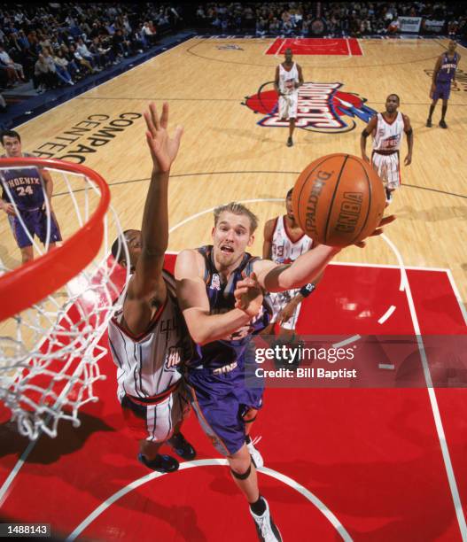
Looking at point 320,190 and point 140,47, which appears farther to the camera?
point 140,47

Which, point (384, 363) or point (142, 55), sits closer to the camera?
point (384, 363)

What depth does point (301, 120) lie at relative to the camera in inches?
412

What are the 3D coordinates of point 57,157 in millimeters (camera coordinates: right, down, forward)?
(-3521, -2274, 8328)

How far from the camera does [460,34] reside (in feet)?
73.3

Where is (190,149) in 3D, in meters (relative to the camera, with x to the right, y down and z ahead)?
(-0.91, -2.61, 8.95)

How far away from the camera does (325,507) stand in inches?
112

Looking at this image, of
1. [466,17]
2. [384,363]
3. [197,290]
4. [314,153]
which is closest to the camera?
[197,290]

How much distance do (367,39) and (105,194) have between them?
985 inches

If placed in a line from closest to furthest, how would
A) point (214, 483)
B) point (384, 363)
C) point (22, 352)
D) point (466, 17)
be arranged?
1. point (22, 352)
2. point (214, 483)
3. point (384, 363)
4. point (466, 17)

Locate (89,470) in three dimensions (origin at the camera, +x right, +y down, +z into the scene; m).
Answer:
(-1.05, 1.47, 3.06)

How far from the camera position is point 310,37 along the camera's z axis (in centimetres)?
2300

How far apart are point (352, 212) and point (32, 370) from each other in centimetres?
160

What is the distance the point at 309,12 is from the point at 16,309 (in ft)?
94.8

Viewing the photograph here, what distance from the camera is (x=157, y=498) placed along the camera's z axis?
2900 mm

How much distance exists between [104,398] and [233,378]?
5.52ft

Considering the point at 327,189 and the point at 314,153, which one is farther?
the point at 314,153

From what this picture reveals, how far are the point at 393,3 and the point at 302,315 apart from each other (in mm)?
28796

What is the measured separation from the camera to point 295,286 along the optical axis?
2.02 meters

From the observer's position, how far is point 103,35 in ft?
55.6

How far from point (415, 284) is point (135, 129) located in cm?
762

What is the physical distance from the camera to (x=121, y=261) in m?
2.53

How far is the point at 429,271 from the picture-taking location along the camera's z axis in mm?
5117
